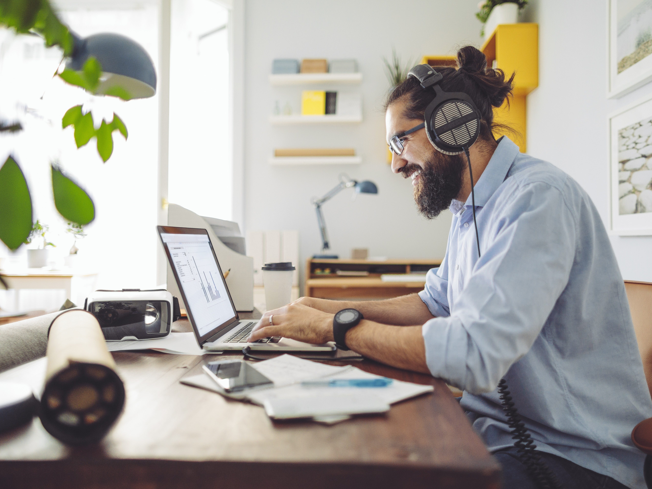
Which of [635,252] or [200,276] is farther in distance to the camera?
[635,252]

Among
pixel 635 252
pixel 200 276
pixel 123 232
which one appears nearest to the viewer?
pixel 200 276

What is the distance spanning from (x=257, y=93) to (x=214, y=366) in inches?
128

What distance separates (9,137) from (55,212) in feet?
0.25

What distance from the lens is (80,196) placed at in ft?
0.91

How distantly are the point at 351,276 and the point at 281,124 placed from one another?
4.52 ft

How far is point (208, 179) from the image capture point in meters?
3.51

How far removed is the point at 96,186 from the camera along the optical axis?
9.84 ft

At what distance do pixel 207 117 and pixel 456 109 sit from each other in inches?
111

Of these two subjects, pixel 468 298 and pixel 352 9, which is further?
pixel 352 9

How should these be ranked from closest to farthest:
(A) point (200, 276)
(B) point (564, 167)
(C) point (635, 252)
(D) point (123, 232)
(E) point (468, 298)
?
(E) point (468, 298) → (A) point (200, 276) → (C) point (635, 252) → (B) point (564, 167) → (D) point (123, 232)

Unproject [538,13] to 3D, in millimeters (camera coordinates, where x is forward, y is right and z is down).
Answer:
(2807, 1293, -1408)

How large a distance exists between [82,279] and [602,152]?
2.96 m

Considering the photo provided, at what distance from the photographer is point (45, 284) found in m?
2.70

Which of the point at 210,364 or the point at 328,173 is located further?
the point at 328,173

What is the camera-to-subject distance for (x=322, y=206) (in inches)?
146

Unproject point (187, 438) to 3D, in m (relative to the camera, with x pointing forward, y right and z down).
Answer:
(0.53, -0.15, 0.22)

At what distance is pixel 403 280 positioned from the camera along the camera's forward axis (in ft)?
9.62

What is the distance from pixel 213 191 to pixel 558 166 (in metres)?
2.36

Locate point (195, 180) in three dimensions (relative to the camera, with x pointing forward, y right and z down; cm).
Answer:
(337, -92, -45)

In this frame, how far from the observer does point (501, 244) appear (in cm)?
82

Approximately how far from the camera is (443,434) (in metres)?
0.53

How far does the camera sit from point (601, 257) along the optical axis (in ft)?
3.00
